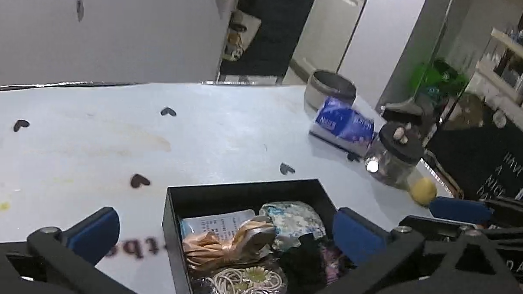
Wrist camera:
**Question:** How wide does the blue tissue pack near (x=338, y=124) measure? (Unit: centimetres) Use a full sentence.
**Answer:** For the blue tissue pack near (x=338, y=124), the width is 7.9 centimeters.

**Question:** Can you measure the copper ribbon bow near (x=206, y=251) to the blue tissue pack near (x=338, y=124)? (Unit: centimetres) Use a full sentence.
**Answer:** The estimated distance from the blue tissue pack near (x=338, y=124) to the copper ribbon bow near (x=206, y=251) is 38.4 centimeters.

